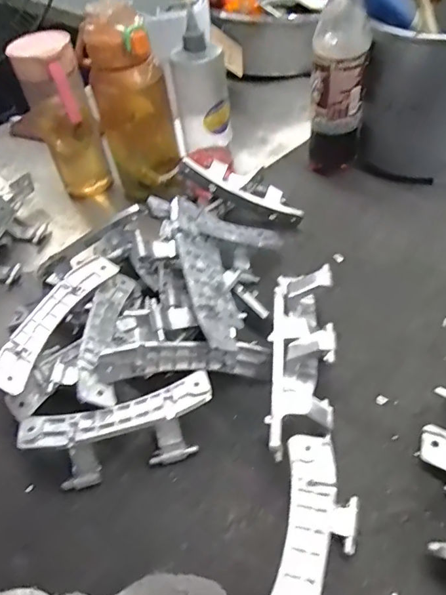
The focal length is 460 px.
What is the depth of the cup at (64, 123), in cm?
59.4
